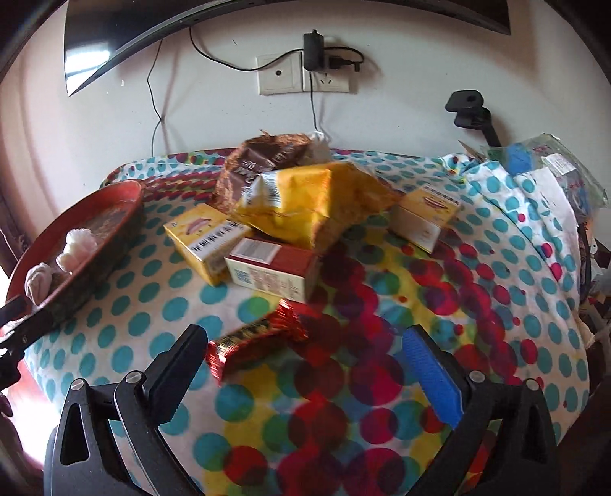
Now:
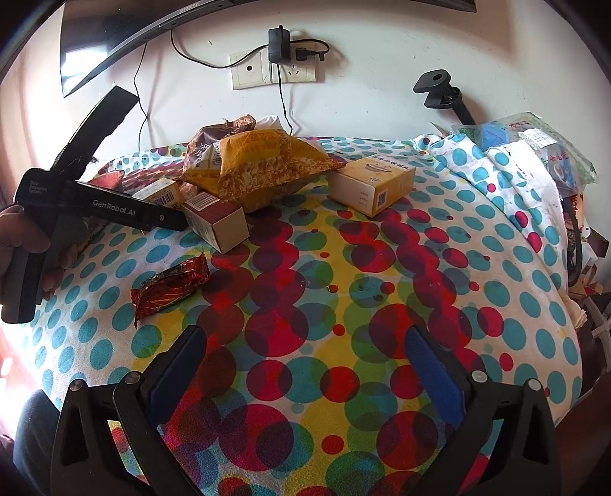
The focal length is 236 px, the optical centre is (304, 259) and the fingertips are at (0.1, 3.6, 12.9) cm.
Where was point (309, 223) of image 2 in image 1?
[379, 262]
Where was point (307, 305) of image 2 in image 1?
[399, 352]
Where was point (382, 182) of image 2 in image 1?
[444, 222]
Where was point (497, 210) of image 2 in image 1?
[526, 240]
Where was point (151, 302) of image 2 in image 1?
[236, 361]
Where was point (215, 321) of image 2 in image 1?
[315, 376]
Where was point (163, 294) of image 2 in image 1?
[249, 352]
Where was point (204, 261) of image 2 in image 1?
[294, 314]
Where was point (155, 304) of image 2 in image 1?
[240, 362]
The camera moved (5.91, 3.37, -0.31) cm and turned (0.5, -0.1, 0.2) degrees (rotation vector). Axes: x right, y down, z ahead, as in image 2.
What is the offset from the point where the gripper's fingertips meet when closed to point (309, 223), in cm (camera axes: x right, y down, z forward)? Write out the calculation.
Match in image 1: (379, 262)
Lens distortion: small
Without the rotation = (379, 262) rotated by (-0.5, 0.1, -0.2) degrees = (379, 264)
Parallax in x = 379 − 309 = 70 px
Pixels from centre = 379 − 304 = 75 px
Depth = (focal length × move right − pixels from centre × move ahead) ÷ parallax = (236 × 5.91 − 75 × (-0.31)) ÷ 70 = (1394.76 − (-23.25)) ÷ 70 = 1418.01 ÷ 70 = 20.3 cm
Right of the camera = (x − centre x) × depth ÷ focal length = (309 − 304) × 20.3 ÷ 236 = 0.4 cm
Down from the camera = (y − centre y) × depth ÷ focal length = (223 − 259) × 20.3 ÷ 236 = -3.1 cm
Offset = (right, down, depth) − fingertips = (0.4, -3.1, 20.3) − (0.1, 3.6, 12.9) = (0.3, -6.7, 7.4) cm
Between the fingers? no
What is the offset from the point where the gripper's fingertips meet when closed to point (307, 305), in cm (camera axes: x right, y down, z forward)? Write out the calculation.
Match in image 1: (399, 352)
Lens distortion: too large to triangulate
Estimated depth ≈ 13.5 cm
Right of the camera = (x − centre x) × depth ÷ focal length = (307 − 304) × 13.5 ÷ 236 = 0.2 cm
Down from the camera = (y − centre y) × depth ÷ focal length = (305 − 259) × 13.5 ÷ 236 = 2.6 cm
Offset = (right, down, depth) − fingertips = (0.2, 2.6, 13.5) − (0.1, 3.6, 12.9) = (0.1, -1.0, 0.6) cm
Between the fingers? maybe
